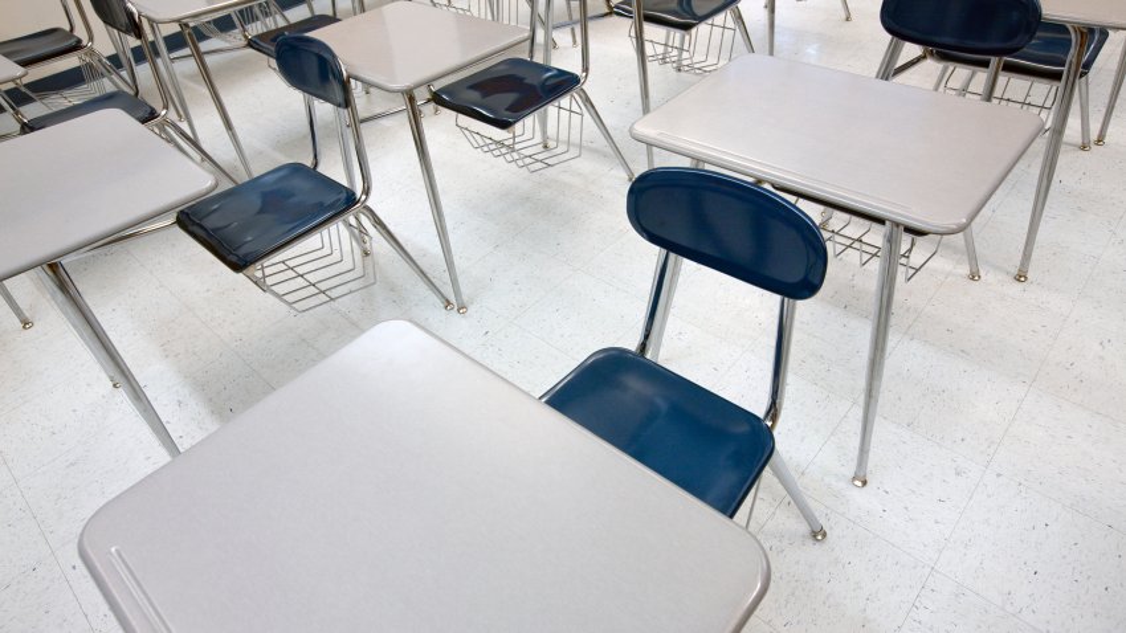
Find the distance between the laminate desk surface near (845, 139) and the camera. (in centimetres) 138.6 centimetres
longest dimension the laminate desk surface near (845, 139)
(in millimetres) 669 millimetres
